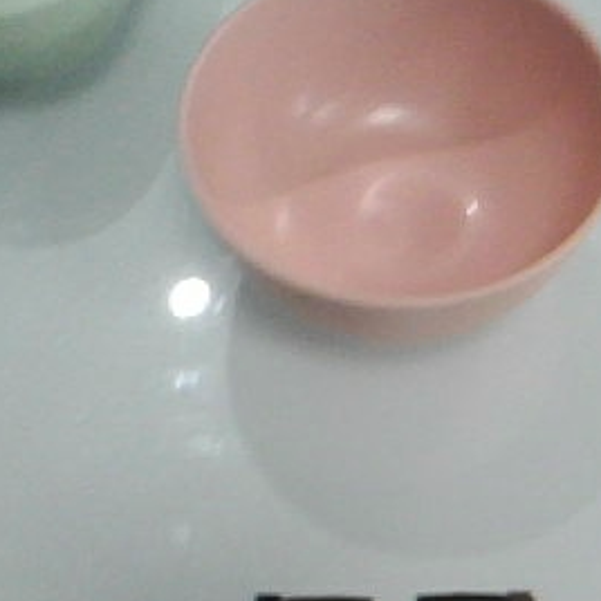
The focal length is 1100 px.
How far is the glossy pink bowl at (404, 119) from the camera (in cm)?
34.7
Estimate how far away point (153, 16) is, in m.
0.437
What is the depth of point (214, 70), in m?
0.345
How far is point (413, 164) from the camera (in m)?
0.383
